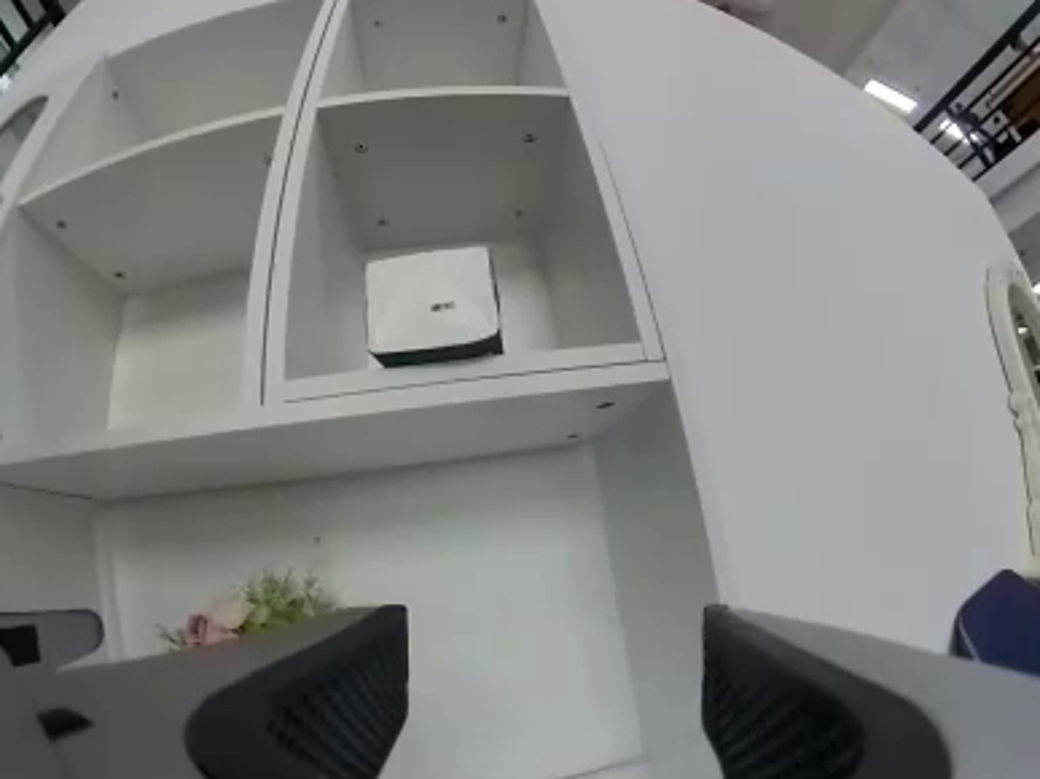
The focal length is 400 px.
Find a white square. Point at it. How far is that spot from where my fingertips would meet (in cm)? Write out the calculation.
Where the fingertips would meet: at (523, 605), depth: about 10.7 cm
White square: at (436, 304), depth: about 25.2 cm
Ahead = object depth - fingertip depth = 25.2 - 10.7 = 14.5 cm
Right of the fingertips: about -6.5 cm
Down from the fingertips: about -12.4 cm
Distance = sqrt(ahead^2 + right^2 + down^2) = sqrt(14.5^2 + (-6.5)^2 + (-12.4)^2) = 20.2 cm
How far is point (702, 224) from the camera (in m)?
0.611
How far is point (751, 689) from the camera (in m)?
0.063
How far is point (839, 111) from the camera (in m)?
0.937
